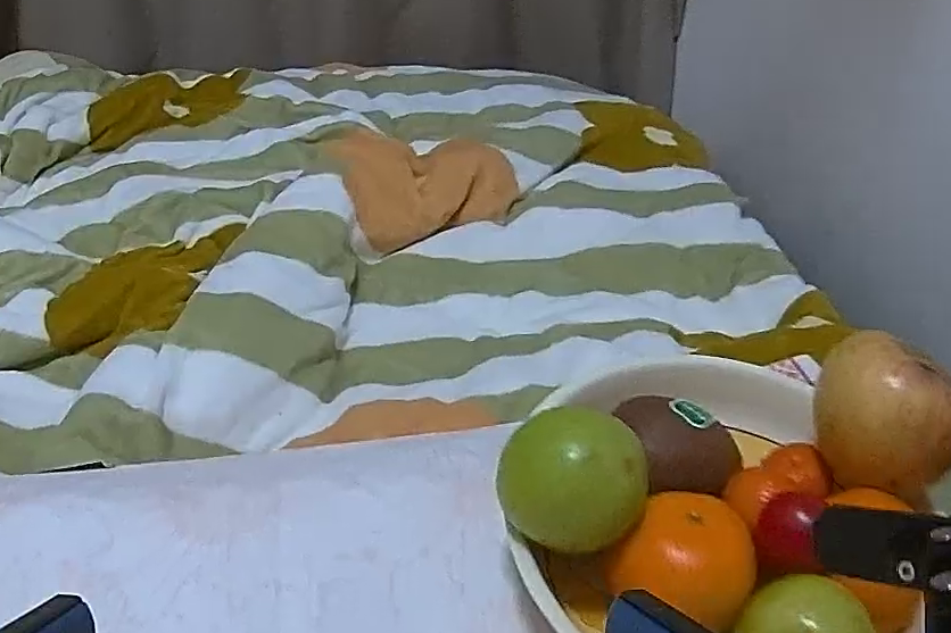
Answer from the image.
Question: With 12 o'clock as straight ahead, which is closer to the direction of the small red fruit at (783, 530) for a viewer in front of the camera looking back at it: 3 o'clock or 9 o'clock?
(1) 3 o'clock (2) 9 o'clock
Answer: (2)

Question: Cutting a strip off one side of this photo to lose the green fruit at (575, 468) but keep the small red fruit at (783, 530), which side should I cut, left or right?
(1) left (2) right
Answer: (1)

